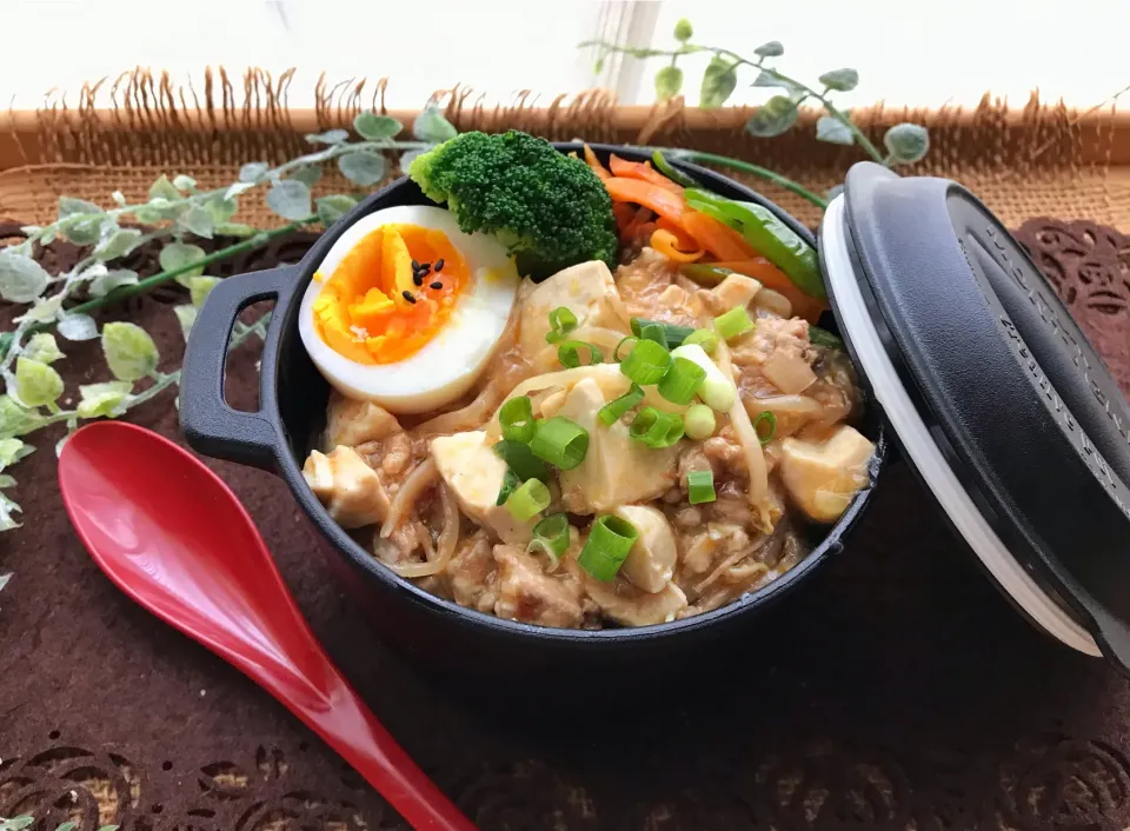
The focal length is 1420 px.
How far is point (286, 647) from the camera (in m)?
0.348
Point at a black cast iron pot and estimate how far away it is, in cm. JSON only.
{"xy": [357, 567], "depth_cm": 30.4}
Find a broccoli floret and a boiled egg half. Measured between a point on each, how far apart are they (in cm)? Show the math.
Broccoli floret: at (522, 198), depth ≈ 34.2 cm
Boiled egg half: at (406, 308), depth ≈ 34.4 cm
Offset in the image plane ≈ 3.9 cm
Depth offset = 34.4 - 34.2 = 0.2 cm
Straight-line distance = √(offset in the image plane² + depth offset²) = √(3.9² + 0.2²) = 3.9 cm
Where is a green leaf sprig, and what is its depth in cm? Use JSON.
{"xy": [776, 106], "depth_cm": 44.4}
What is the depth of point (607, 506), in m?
0.312
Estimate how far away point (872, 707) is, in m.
0.349
